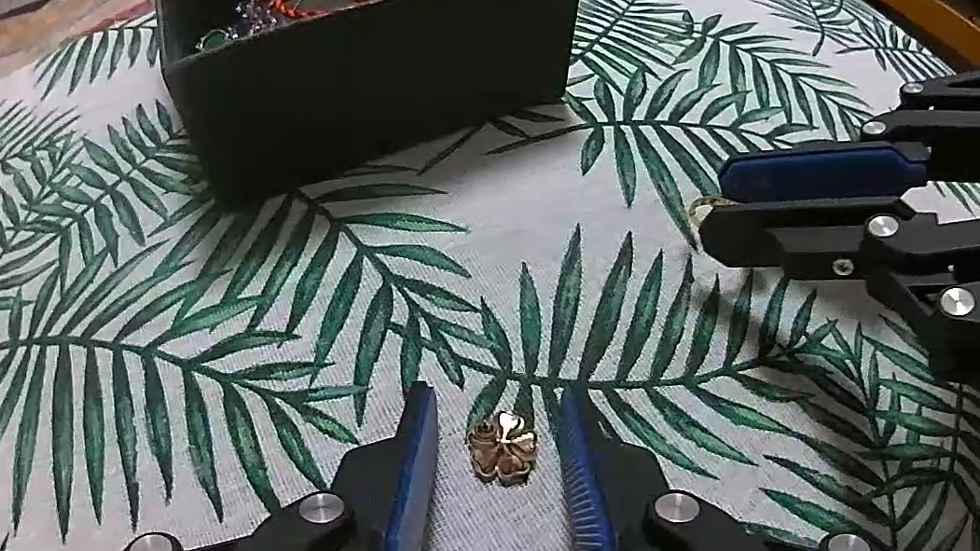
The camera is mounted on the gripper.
If the left arm grips the gold clover charm near (503, 444) across its width and the right arm grips the black jewelry box near (366, 38) the same way, which arm's gripper is open narrower, left arm or right arm?
left arm
Which would be easier to squeeze onto a nearly full shelf, the gold clover charm near (503, 444) or the black jewelry box near (366, 38)?
the gold clover charm
